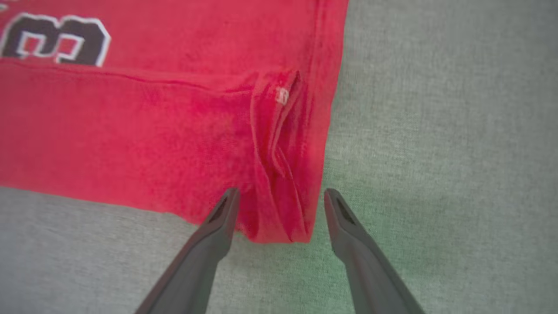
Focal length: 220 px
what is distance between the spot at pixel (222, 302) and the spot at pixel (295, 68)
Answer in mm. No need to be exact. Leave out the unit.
136
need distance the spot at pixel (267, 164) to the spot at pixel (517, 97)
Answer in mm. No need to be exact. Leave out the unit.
160
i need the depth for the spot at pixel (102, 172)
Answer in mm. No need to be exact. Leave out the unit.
118
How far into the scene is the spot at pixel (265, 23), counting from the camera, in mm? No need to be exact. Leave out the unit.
121
